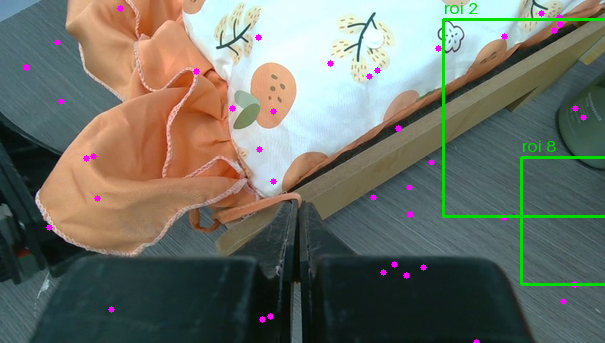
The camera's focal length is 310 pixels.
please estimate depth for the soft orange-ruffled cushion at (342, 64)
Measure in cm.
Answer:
approx. 17.8 centimeters
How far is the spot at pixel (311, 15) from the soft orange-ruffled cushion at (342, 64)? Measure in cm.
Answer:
approx. 3.8 centimeters
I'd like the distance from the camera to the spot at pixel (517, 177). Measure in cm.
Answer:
approx. 30.1 centimeters
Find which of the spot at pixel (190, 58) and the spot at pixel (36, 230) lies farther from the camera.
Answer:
the spot at pixel (190, 58)
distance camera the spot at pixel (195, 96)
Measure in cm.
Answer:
approx. 18.1 centimeters
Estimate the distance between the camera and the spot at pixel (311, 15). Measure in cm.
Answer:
approx. 18.5 centimeters
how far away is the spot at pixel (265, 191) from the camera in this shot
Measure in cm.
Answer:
approx. 17.8 centimeters
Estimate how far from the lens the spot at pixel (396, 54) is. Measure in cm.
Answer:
approx. 18.0 centimeters
